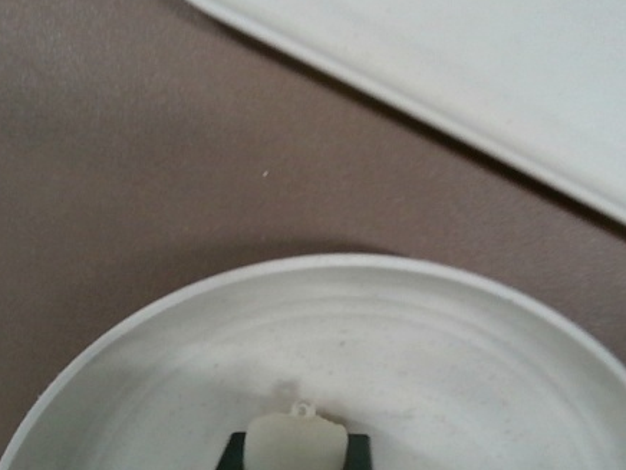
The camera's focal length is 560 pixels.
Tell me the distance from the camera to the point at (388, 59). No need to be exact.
about 150 mm
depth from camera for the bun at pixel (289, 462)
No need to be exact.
about 131 mm
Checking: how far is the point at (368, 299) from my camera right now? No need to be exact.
about 152 mm
